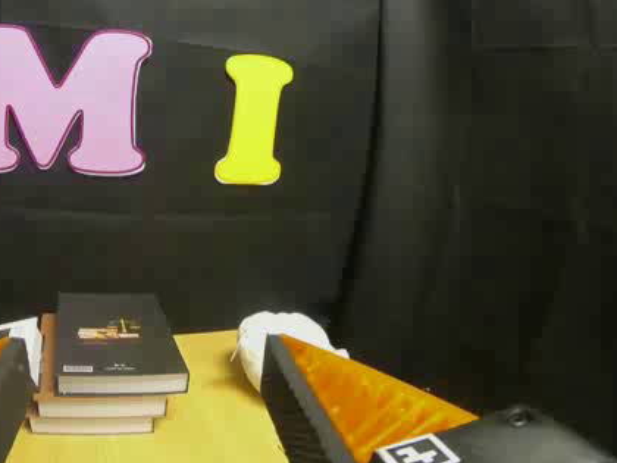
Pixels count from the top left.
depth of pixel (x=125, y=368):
53 centimeters
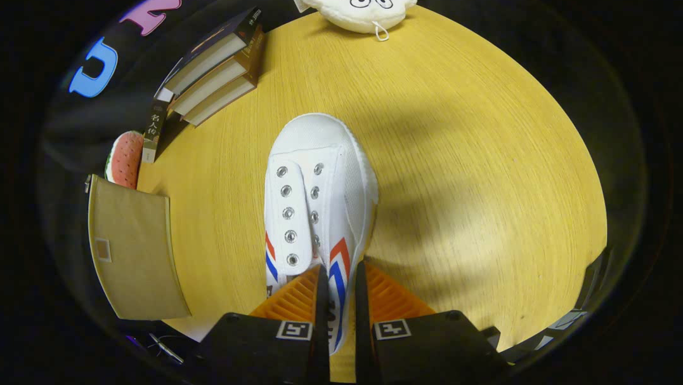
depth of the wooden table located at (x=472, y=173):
14 centimeters
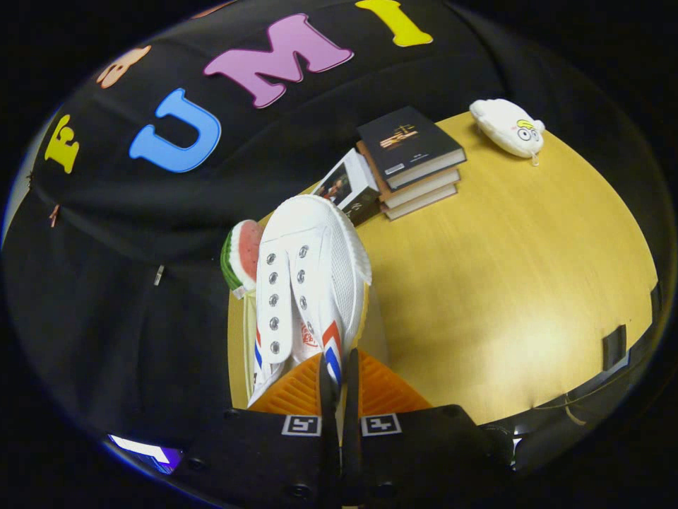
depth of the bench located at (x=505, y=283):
31 centimeters
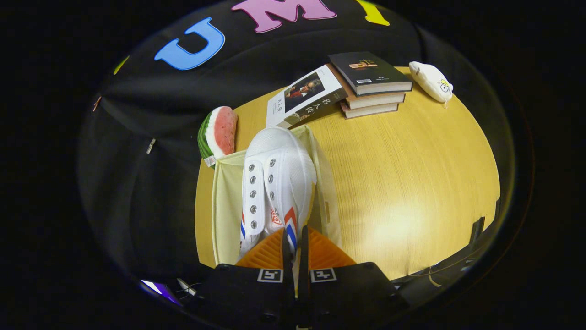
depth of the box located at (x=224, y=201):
23 centimeters
